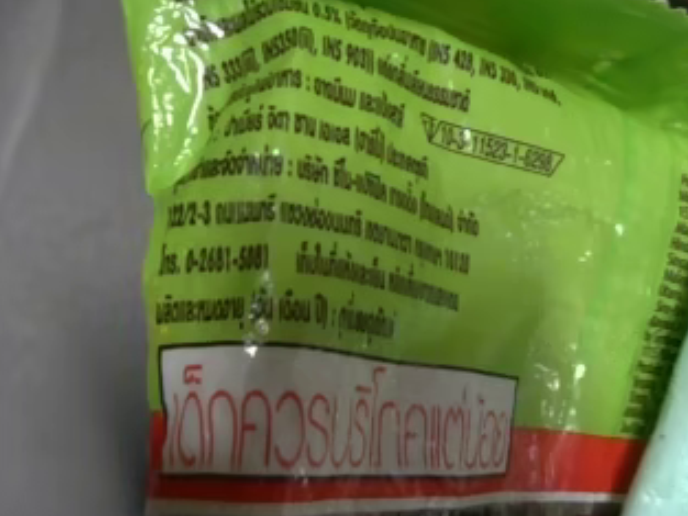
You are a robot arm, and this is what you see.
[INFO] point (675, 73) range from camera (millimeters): 83
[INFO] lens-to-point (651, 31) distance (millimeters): 78
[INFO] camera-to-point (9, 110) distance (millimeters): 97
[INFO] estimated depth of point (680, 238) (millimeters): 84
